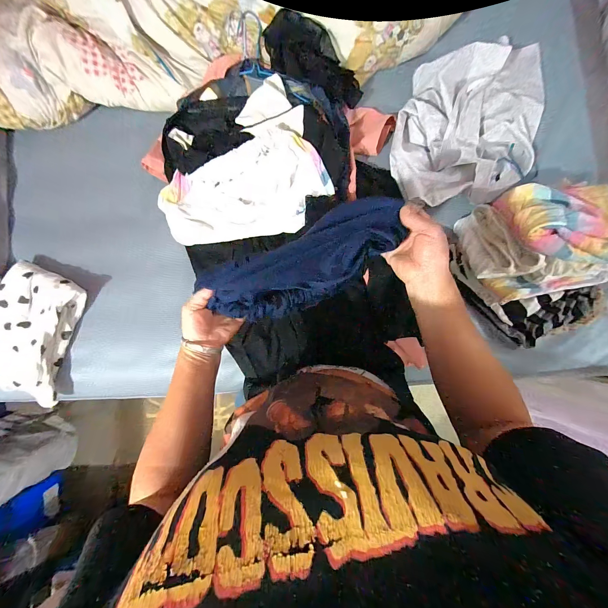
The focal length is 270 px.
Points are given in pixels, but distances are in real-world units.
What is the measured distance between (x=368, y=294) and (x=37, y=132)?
3.153 feet

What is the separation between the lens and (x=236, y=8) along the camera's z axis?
585 mm

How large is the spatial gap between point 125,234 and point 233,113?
43.0cm

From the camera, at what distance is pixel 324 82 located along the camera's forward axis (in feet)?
2.083

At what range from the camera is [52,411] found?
1.066 m

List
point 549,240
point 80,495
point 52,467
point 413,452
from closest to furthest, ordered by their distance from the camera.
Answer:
point 413,452 < point 549,240 < point 52,467 < point 80,495

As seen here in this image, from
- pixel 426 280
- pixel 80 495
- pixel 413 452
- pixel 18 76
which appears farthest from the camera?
pixel 80 495

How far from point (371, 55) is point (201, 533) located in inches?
35.67

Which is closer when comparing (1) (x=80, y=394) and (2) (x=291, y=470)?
(2) (x=291, y=470)

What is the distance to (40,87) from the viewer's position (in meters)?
0.637

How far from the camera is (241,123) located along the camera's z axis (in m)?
0.658

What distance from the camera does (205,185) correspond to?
2.212 ft

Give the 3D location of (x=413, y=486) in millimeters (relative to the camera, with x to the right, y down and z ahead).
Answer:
(65, 109, 161)

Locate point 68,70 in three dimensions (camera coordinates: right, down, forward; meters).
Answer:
(-0.550, -0.545, 0.629)

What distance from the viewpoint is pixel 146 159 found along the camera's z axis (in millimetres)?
700

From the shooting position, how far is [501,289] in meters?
0.585

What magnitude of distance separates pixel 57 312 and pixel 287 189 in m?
0.615

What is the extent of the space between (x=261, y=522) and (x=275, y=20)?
86.6 cm

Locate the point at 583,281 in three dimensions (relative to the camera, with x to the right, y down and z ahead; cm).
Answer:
(61.7, -4.9, 59.3)

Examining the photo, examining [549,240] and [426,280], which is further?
[549,240]

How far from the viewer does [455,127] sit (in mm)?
663

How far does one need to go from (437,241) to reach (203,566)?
36.8 centimetres

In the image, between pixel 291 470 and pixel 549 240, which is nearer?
pixel 291 470
